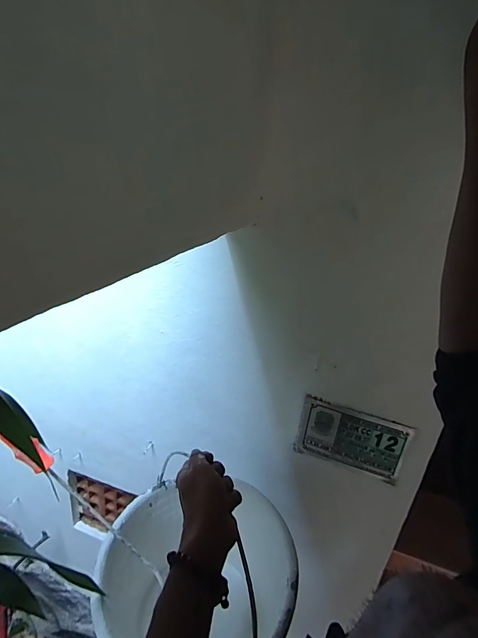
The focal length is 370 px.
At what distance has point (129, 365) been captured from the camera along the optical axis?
1.01 metres

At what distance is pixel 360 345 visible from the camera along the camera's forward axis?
2.648ft

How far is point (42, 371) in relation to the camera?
1094 mm

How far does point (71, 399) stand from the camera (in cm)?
113.8

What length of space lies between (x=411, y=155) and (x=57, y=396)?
44.56 inches

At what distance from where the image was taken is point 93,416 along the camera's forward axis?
114.6cm

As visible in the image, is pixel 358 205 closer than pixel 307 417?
Yes

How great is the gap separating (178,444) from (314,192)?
76.6 cm

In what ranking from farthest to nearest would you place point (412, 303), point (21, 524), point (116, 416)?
point (21, 524) > point (116, 416) > point (412, 303)

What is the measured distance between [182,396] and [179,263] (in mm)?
365

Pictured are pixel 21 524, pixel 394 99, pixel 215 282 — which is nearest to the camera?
pixel 394 99

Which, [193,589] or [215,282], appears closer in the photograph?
[193,589]

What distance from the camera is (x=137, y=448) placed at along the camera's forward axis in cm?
114.1

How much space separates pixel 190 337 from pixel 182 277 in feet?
0.51

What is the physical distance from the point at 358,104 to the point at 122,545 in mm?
856

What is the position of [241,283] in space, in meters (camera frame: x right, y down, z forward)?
(0.005, -0.080, 0.815)

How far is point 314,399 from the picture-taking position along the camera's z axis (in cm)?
85.6

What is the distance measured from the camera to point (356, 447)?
0.86 meters

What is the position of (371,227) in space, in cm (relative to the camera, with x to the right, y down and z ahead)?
(26.7, -18.4, 73.5)

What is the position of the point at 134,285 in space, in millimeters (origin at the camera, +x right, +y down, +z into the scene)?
(-259, -84, 904)

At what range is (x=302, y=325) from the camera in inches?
32.61

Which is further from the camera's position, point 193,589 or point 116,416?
point 116,416

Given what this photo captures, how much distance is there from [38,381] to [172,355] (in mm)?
472
